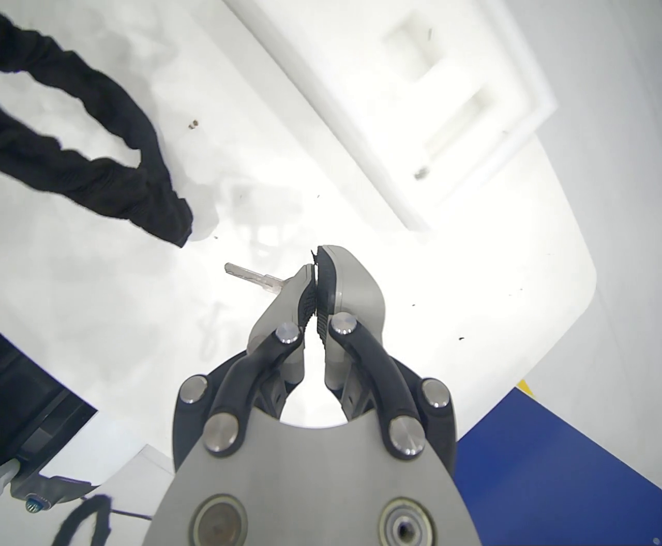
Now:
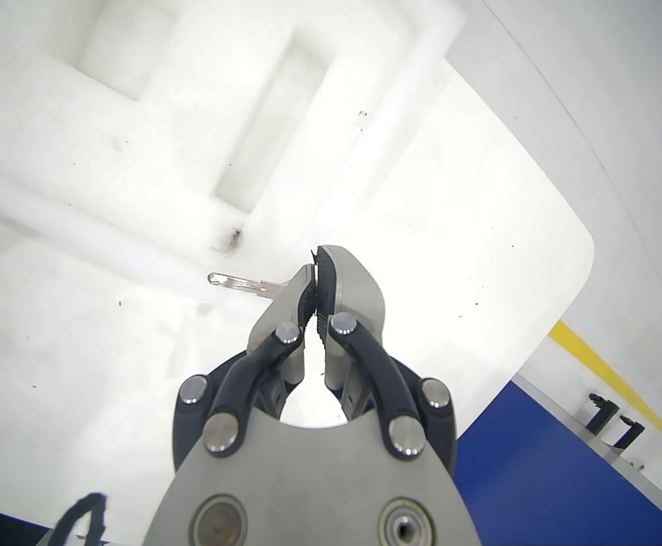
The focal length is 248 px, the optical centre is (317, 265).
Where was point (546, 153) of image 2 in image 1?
[568, 204]
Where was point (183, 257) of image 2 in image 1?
[392, 174]
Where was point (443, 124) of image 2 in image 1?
[518, 164]
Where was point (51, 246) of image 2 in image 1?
[295, 147]
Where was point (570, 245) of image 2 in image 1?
[577, 272]
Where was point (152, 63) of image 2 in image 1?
[414, 77]
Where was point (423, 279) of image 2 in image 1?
[488, 258]
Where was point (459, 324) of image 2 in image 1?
[502, 304]
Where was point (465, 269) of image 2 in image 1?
[513, 261]
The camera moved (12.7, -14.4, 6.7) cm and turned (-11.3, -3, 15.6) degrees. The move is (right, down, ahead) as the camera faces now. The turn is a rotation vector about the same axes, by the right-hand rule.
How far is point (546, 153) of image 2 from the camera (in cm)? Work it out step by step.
Match in image 1: (568, 204)
Lens distortion: too large to triangulate
Estimated depth ≈ 20.7 cm
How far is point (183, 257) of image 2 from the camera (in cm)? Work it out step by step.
Match in image 1: (392, 174)
Lens distortion: small
With the camera's turn undone = (392, 174) rotated by (11.3, 3, -15.6) degrees = (377, 90)
Disparity in x = 377 − 183 = 194 px
Pixels from centre = 377 − 317 = 60 px
Depth = (focal length × move right − pixels from centre × move ahead) ÷ disparity = (248 × 12.7 − 60 × 6.7) ÷ 194 = (3149.6 − 402) ÷ 194 = 2747.6 ÷ 194 = 14.2 cm
